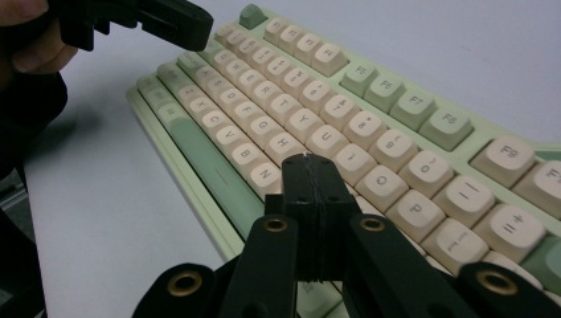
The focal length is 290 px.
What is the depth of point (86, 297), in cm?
15.6
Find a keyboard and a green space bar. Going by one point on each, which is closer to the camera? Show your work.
Keyboard: at (269, 97), depth: about 18.2 cm
Green space bar: at (242, 207), depth: about 14.1 cm
Compare the depths: 14.1 < 18.2
Answer: green space bar
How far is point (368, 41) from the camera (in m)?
0.249
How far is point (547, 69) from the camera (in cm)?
19.4
